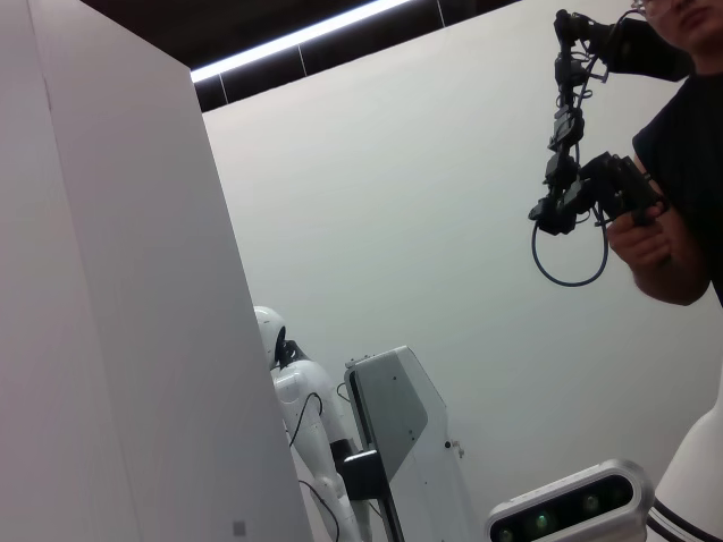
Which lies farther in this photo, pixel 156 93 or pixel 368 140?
pixel 368 140

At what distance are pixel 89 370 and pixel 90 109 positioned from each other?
16.16 inches

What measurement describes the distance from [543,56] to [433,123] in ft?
1.890

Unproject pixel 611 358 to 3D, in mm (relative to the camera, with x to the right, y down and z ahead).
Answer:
(1025, 362, 2869)

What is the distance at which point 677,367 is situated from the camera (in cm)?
280.4

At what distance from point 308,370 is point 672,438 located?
151.2 cm

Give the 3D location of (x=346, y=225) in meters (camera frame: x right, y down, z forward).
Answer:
(-0.070, -0.218, 3.259)

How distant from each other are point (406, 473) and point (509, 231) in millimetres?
1324

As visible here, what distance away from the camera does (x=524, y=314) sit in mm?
2982

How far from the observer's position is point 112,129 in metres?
1.045

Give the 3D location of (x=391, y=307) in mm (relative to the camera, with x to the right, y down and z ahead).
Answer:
(134, 168, 3126)

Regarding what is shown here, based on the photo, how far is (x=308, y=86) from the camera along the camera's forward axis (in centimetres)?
346.3

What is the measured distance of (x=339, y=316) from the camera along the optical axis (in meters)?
3.173

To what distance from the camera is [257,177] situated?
134.82 inches

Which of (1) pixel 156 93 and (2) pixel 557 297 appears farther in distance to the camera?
(2) pixel 557 297

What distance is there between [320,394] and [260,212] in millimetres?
1357

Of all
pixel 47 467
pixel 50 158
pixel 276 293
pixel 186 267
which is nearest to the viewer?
pixel 47 467

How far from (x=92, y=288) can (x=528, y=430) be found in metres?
2.359

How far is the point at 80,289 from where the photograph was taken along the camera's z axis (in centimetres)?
84.2

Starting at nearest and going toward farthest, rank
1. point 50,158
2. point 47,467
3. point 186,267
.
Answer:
point 47,467
point 50,158
point 186,267

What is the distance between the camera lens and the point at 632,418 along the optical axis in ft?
9.205

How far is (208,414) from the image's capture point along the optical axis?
102.3cm

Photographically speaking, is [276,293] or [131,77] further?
[276,293]
